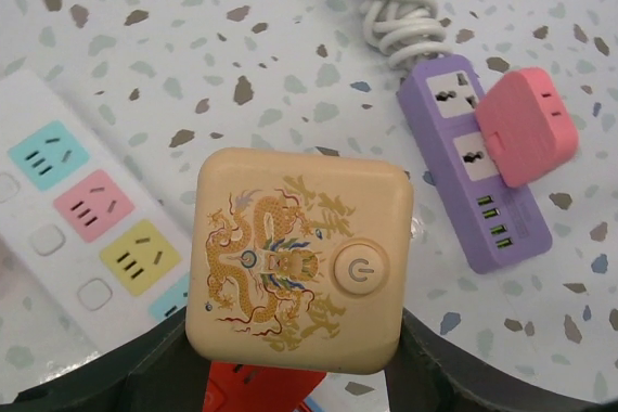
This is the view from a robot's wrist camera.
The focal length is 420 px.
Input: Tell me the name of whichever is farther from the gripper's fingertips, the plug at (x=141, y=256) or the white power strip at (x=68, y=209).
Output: The white power strip
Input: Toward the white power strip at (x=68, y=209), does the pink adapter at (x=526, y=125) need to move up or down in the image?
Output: Down
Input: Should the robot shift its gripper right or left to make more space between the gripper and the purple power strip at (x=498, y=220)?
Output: Left
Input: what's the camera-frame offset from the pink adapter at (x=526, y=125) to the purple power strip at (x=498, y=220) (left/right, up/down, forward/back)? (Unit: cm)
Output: Left: 0.5 centimeters, then down: 5.7 centimeters, then forward: 2.9 centimeters
